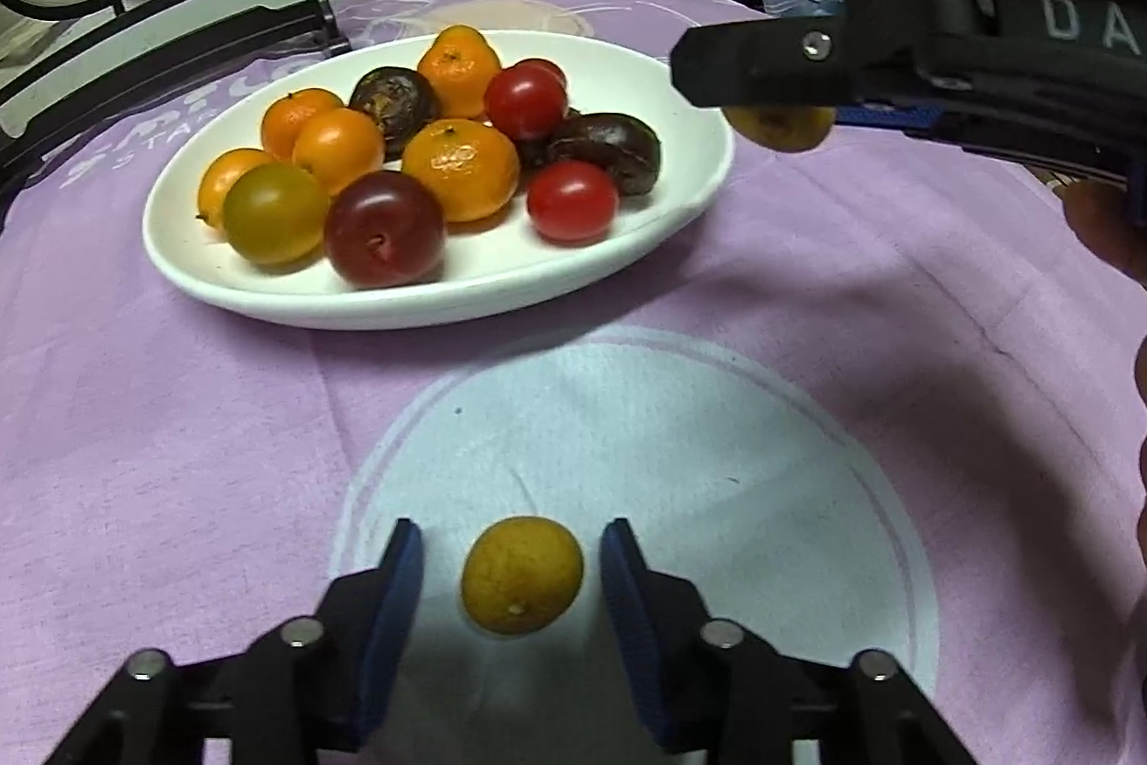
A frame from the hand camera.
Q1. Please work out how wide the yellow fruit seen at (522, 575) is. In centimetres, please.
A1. 2.5 cm

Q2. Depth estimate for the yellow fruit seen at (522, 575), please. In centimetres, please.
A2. 10.3 cm

